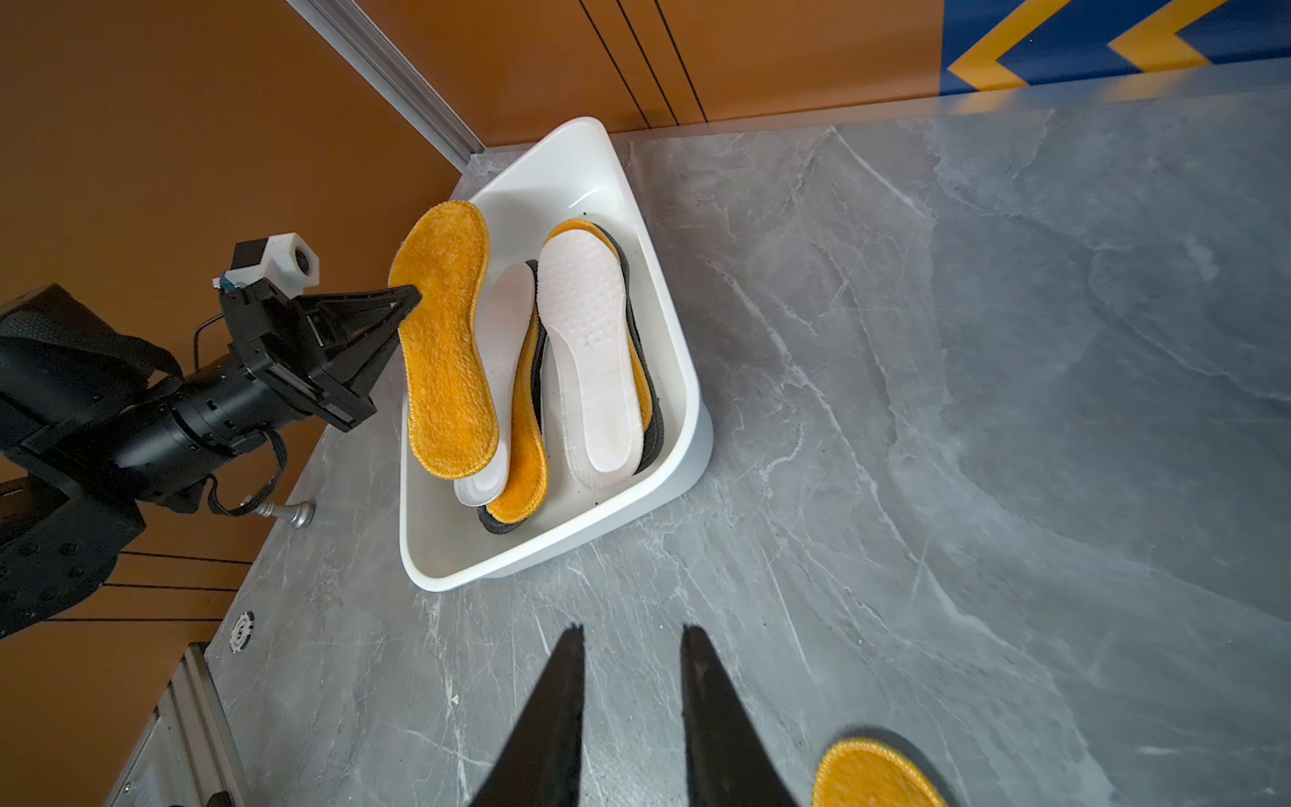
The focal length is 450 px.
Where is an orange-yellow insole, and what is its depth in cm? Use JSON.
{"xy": [441, 261], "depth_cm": 35.8}
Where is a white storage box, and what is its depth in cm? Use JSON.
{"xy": [567, 180], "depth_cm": 46.3}
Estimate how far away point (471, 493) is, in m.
0.354
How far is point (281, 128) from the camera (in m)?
0.533
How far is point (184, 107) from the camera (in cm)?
47.0
